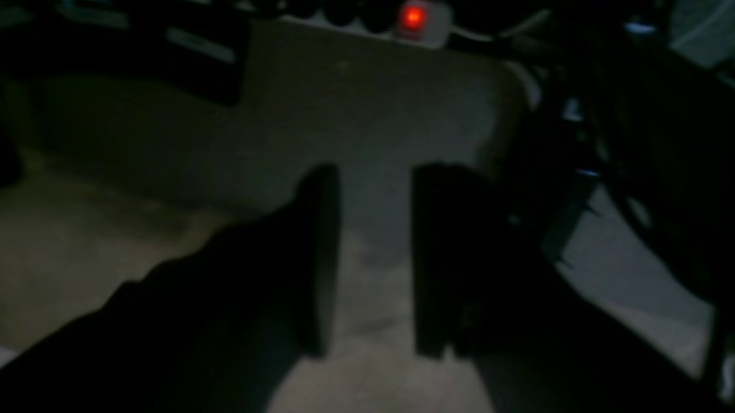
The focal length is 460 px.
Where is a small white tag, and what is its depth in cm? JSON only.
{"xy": [183, 38], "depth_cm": 54.1}
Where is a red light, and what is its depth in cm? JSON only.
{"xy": [415, 14], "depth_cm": 44.1}
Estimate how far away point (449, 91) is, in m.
0.555
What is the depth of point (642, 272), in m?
0.639
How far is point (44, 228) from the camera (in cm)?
77.2
